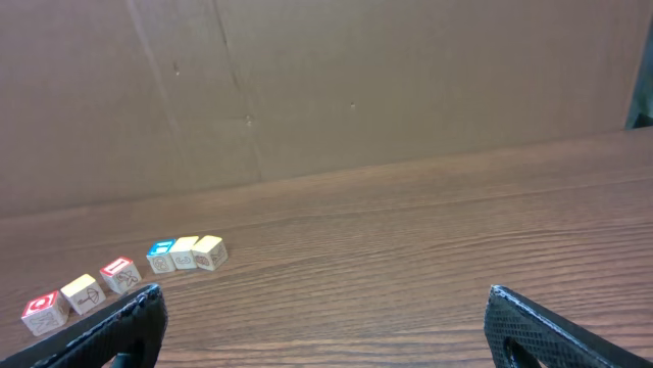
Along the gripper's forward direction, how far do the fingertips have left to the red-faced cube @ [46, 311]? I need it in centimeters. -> 19.9
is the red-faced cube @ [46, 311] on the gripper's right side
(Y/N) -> N
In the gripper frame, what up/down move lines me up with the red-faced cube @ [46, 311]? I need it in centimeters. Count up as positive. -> -21.1
